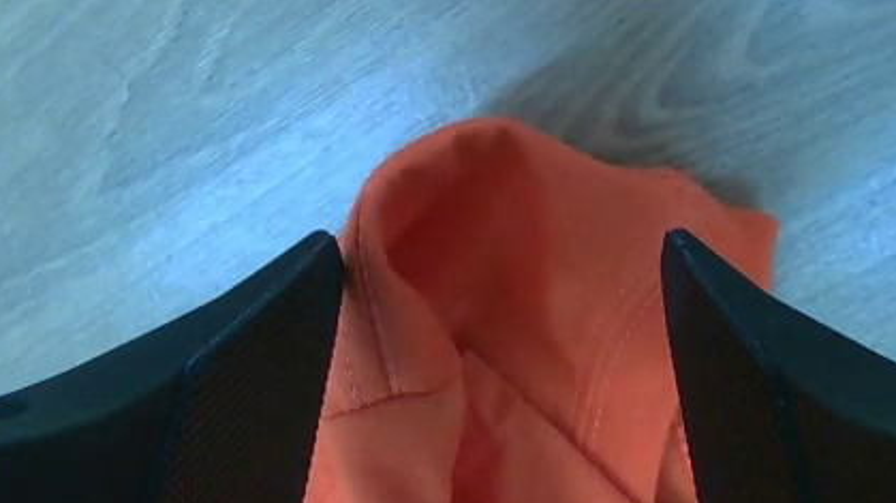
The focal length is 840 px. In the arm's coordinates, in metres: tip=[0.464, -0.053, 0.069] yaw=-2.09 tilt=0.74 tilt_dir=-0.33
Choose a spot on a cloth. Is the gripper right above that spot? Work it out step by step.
Cloth: pixel (503, 489)
Going straight down, the gripper lands at: (519, 217)
Offset right in the picture ≈ -0.006 m
Offset up in the picture ≈ -0.064 m
Picture right, in the arm's axes = (cos(yaw), sin(yaw)) = (cos(-2.09), sin(-2.09)) = (-0.496, -0.868)
Picture up, in the arm's axes = (-sin(yaw), cos(yaw)) = (0.868, -0.496)
Move = offset right × picture right + offset up × picture up = -0.006 × (-0.496, -0.868) + (-0.064) × (0.868, -0.496) = (-0.053, 0.037) m
Target = tip + move = (0.464, -0.053) + (-0.053, 0.037) = (0.411, -0.016) m
Distance to move = √((-0.053)² + 0.037²) = 0.065 m
Lined up (within 0.02 m)? 0.065 ≥ 0.02, so no
